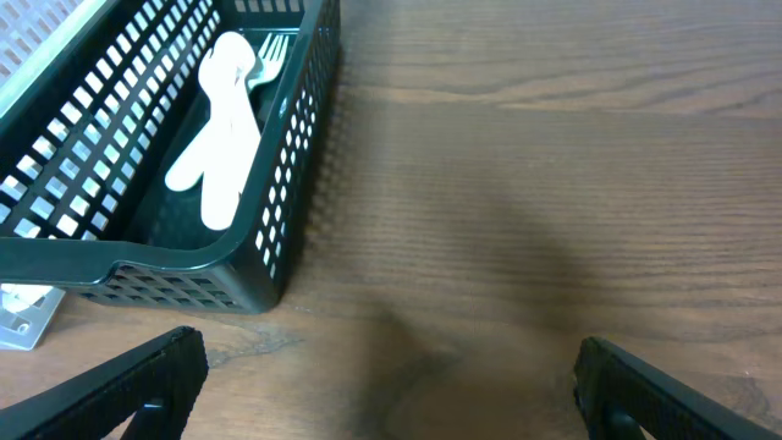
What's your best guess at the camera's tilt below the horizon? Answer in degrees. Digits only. 56
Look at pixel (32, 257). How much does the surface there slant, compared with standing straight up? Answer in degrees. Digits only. 81
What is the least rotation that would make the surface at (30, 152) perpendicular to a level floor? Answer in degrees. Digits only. 4
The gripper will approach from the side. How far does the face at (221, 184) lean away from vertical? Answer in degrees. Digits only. 82
